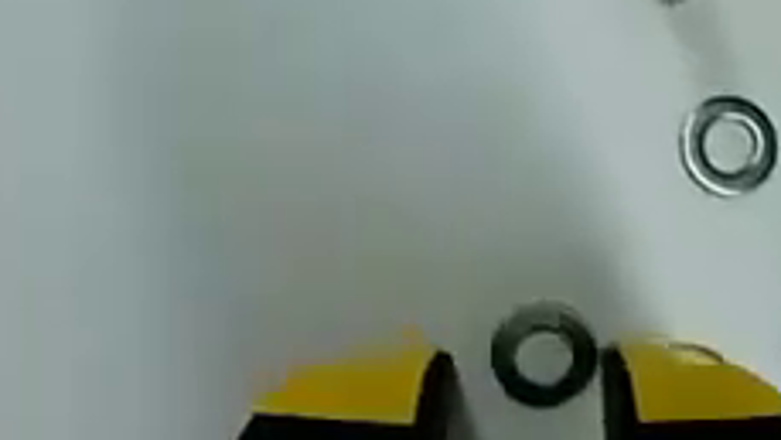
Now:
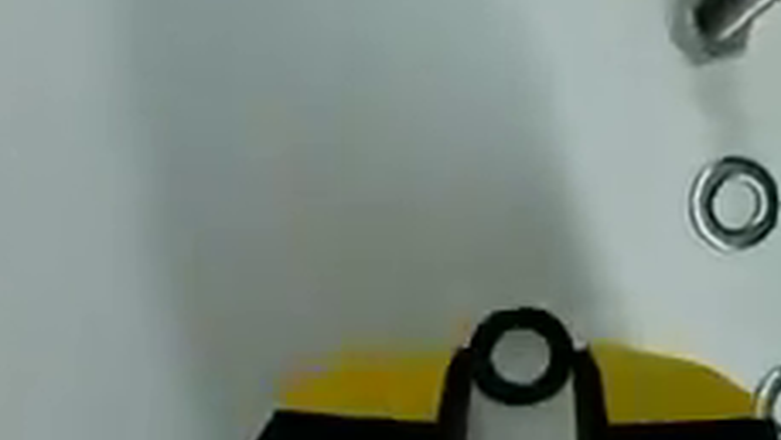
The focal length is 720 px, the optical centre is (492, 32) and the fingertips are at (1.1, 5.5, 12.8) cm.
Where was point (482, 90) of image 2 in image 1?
[451, 67]
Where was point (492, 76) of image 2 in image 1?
[464, 51]
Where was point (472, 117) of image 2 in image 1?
[445, 97]
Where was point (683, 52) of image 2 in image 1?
out of view
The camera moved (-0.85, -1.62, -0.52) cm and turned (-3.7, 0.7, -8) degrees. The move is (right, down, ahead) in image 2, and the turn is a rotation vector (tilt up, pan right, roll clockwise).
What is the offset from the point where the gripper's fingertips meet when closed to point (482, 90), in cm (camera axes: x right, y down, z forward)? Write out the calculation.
Same point in image 1: (451, 67)
Lens distortion: small
Corrected for the turn = (451, 67) rotated by (3.7, -0.7, 8) degrees = (441, 14)
Parallax in y = 14 - 90 = -76 px
Pixels from centre = 14 - 32 = -18 px
Depth = (focal length · move down - pixels from centre · move ahead) / parallax = (720 · (-1.62) - (-18) · (-0.52)) / (-76) = (-1166.4 - 9.36) / (-76) = -1175.76 / (-76) = 15.5 cm
Right of the camera = (x - centre x) · depth / focal length = (482 - 492) · 15.5 / 720 = -0.2 cm
Down from the camera = (y - centre y) · depth / focal length = (90 - 32) · 15.5 / 720 = 1.2 cm
Offset = (right, down, depth) - fingertips = (-0.2, 1.2, 15.5) - (1.1, 5.5, 12.8) = (-1.3, -4.3, 2.7) cm
Between the fingers? no
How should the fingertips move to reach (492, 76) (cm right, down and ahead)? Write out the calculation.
Same point in image 1: (464, 51)
Lens distortion: small
Corrected for the turn = (464, 51) rotated by (3.7, -0.7, 8) degrees = (456, 0)
Parallax in y = 0 - 76 = -76 px
Pixels from centre = 0 - 32 = -32 px
Depth = (focal length · move down - pixels from centre · move ahead) / parallax = (720 · (-1.62) - (-32) · (-0.52)) / (-76) = (-1166.4 - 16.64) / (-76) = -1183.04 / (-76) = 15.6 cm
Right of the camera = (x - centre x) · depth / focal length = (492 - 492) · 15.6 / 720 = 0.0 cm
Down from the camera = (y - centre y) · depth / focal length = (76 - 32) · 15.6 / 720 = 1.0 cm
Offset = (right, down, depth) - fingertips = (0.0, 1.0, 15.6) - (1.1, 5.5, 12.8) = (-1.1, -4.5, 2.8) cm
Between the fingers? no
